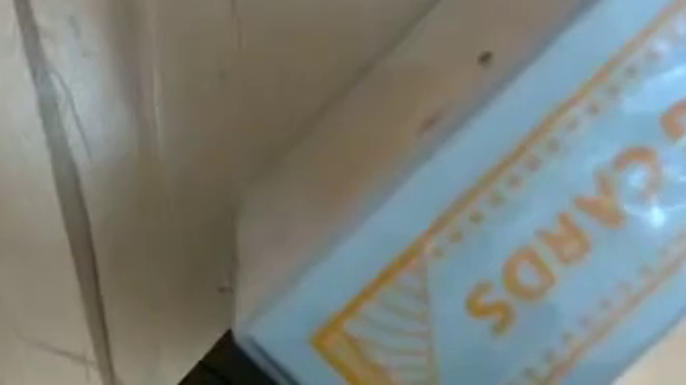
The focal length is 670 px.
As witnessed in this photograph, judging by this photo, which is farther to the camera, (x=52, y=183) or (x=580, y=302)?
(x=52, y=183)

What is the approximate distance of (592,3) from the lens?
5.4 cm

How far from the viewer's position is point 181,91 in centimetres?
8.8

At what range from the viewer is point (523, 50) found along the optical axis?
2.13 inches

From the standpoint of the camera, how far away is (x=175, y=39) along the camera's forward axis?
0.284 ft

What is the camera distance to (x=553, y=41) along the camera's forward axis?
5.4 cm

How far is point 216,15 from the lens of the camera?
0.087 metres

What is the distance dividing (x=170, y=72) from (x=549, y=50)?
0.051 metres

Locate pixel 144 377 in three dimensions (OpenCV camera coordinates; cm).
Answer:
(-2.9, 2.7, 9.6)

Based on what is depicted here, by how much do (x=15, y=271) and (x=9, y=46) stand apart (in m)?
0.031

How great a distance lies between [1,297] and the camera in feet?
0.289

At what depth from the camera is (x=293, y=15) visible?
3.53 inches

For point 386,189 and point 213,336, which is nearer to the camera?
point 386,189

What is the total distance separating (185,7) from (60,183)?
0.029m

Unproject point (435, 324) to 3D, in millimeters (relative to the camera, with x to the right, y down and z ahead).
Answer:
(7, 11, 55)

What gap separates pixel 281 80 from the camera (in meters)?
0.091

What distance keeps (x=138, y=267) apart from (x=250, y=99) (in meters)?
0.029

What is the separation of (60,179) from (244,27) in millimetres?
32

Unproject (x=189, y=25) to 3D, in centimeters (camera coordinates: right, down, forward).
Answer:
(-2.0, -2.2, 8.7)

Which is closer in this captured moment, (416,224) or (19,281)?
(416,224)

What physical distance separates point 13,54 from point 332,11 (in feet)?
0.139
